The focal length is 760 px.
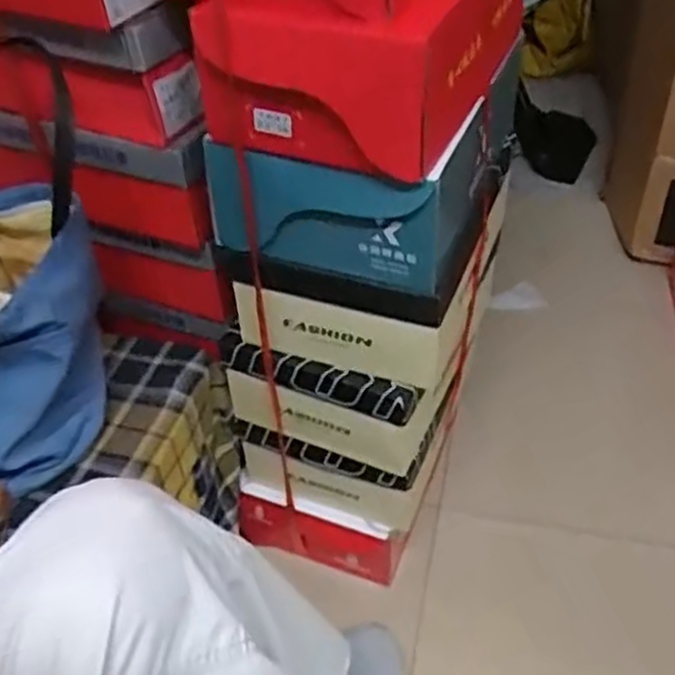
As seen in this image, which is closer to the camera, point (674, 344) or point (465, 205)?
point (465, 205)

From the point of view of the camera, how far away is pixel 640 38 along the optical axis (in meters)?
1.387

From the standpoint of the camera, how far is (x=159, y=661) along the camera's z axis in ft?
1.289

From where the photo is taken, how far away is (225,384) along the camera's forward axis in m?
0.825

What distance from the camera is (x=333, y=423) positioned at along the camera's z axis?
2.600 feet

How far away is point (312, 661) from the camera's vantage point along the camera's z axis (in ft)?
2.136

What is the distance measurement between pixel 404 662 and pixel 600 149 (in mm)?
1167

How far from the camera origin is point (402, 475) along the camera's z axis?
806mm

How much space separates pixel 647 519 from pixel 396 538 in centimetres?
36.4

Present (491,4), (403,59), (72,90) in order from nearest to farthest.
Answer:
(403,59)
(491,4)
(72,90)

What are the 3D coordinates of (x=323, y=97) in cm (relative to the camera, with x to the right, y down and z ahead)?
(-1.0, -18.0, 56.1)

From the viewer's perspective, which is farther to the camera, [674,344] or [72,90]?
[674,344]

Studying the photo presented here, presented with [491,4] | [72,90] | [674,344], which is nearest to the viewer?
[491,4]

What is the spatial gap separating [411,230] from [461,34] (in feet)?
0.513

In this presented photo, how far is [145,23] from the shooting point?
60.3cm

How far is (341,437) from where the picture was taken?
0.807 metres

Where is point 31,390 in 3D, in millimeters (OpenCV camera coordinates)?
(-271, 46, 688)

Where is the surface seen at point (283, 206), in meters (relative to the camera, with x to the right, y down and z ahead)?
(-0.047, -0.114, 0.654)

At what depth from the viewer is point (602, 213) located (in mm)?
1588

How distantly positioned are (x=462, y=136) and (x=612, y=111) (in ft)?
3.534

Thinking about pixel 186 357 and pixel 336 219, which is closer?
pixel 336 219

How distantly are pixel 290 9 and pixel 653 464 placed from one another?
824 millimetres

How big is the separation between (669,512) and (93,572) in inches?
34.78
